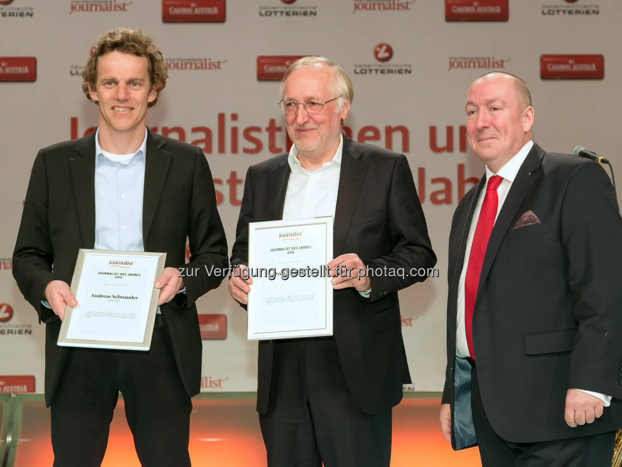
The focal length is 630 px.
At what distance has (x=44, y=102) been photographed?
5.54 meters

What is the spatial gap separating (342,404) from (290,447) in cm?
25

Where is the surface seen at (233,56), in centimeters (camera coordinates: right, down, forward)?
(-67, -155, 550)

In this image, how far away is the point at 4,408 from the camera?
12.9 ft

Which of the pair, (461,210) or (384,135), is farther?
(384,135)

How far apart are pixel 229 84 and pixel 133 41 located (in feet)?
10.3

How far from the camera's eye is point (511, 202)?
2116mm

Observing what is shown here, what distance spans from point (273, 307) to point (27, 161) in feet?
13.6

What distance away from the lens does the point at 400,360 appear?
2429 mm

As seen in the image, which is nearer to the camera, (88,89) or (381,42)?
(88,89)

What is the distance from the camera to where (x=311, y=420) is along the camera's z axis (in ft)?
7.63

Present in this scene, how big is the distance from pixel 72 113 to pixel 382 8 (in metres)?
2.86

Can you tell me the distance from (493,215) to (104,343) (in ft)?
4.65

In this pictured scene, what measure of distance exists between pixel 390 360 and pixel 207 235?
86 centimetres

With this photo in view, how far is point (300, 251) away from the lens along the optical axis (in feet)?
7.31

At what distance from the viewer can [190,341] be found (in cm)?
232

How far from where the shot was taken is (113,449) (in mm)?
3778

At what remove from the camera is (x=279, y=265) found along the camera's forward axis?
7.40 feet

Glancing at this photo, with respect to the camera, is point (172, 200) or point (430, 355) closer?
point (172, 200)

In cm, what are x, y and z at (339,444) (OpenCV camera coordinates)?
(10, 76, 226)

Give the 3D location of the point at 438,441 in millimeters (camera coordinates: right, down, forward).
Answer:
(768, 1250, 3788)
